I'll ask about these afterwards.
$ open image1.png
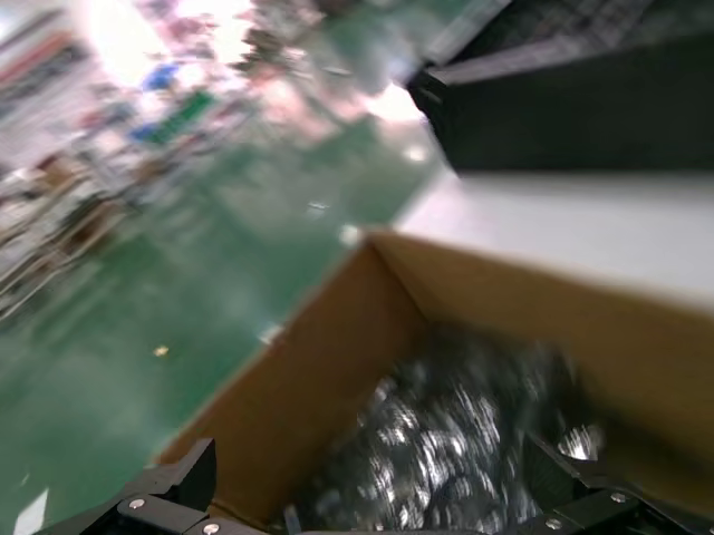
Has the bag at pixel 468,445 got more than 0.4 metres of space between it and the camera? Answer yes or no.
no
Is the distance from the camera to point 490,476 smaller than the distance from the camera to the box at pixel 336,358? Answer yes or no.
yes
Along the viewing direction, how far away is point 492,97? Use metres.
0.491 metres
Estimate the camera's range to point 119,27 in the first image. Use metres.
6.681 metres
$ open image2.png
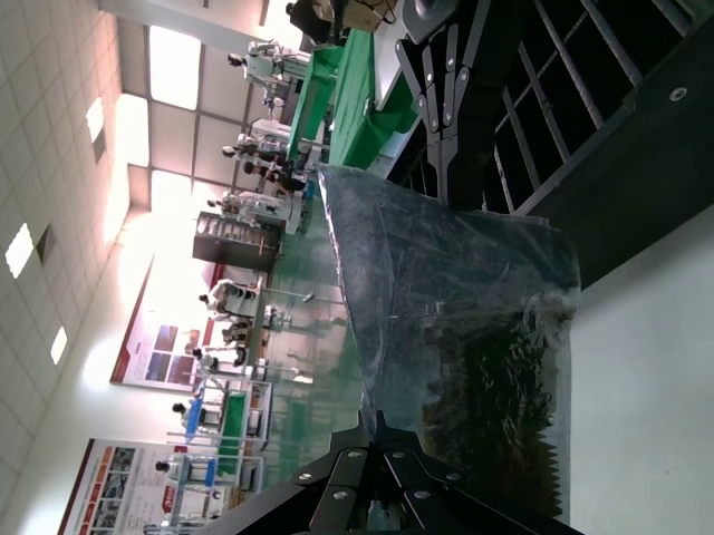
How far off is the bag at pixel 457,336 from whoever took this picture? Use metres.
0.203 metres
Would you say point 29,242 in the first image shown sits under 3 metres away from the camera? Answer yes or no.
no
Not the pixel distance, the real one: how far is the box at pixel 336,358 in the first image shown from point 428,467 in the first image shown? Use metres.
0.107 metres
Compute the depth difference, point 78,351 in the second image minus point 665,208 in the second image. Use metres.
6.907 metres
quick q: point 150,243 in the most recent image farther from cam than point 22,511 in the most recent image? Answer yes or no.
yes
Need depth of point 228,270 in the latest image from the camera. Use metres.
8.656 metres
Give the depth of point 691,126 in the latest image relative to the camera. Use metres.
0.243 metres
